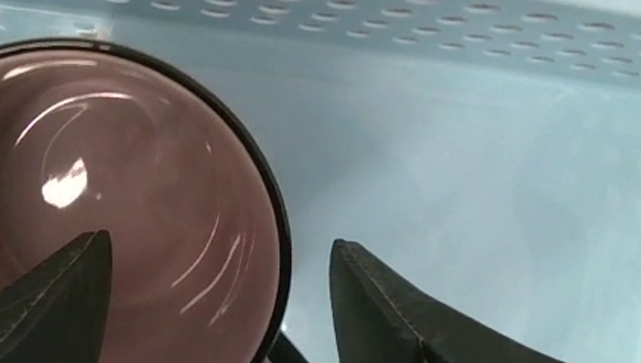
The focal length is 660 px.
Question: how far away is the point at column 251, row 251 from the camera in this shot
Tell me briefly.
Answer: 13.9 cm from the camera.

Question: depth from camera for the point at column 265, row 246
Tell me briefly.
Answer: Close to 13.6 cm.

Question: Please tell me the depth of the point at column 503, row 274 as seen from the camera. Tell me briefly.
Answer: Estimated at 24.8 cm.

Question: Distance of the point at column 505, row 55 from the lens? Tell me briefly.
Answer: The point at column 505, row 55 sits about 21.9 cm away.

